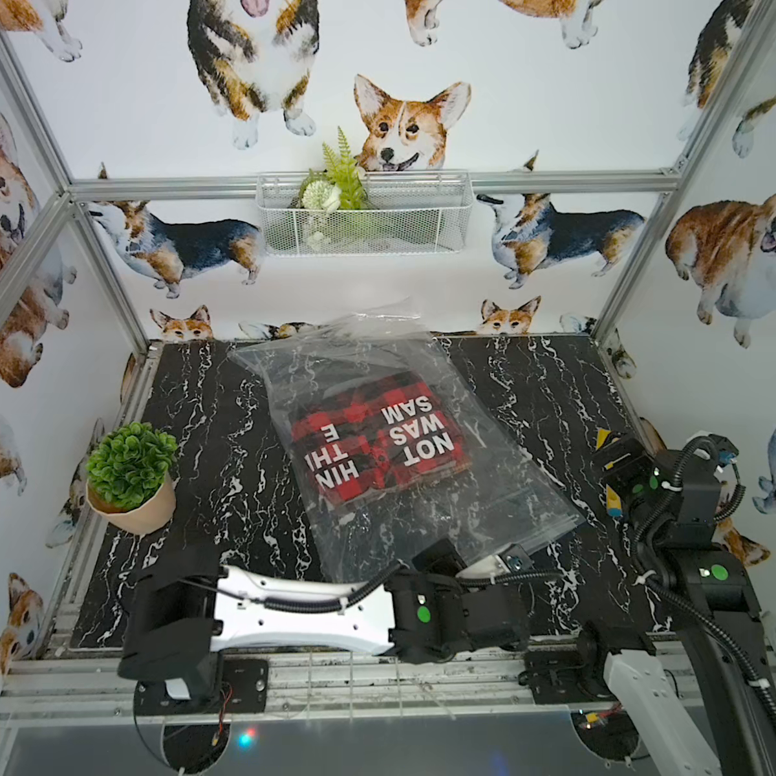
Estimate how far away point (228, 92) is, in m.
0.833
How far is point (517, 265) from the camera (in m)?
1.132
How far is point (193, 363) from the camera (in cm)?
120.4
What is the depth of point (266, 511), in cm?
94.4
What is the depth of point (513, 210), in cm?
101.9
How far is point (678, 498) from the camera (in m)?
0.527
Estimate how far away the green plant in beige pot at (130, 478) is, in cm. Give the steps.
Edge pixels: (86, 477), (174, 479)
True size ~ 14.6 cm
Size in the image = sqrt((174 - 86)**2 + (479 - 477)**2) = 88 px
Focal length ~ 480 px
Depth = focal length * true size / size in the image = 480 * 14.6 / 88 = 79.6 cm
